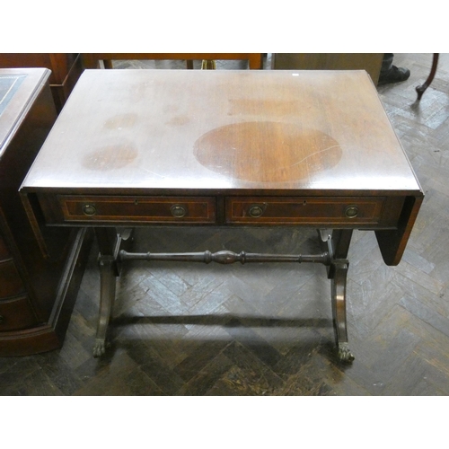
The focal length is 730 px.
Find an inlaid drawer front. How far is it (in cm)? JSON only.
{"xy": [303, 209], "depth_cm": 171.4}
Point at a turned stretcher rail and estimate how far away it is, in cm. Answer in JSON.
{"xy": [224, 257], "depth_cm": 215.9}
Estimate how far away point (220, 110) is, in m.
1.88
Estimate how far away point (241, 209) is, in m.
1.72
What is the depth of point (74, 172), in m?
1.70
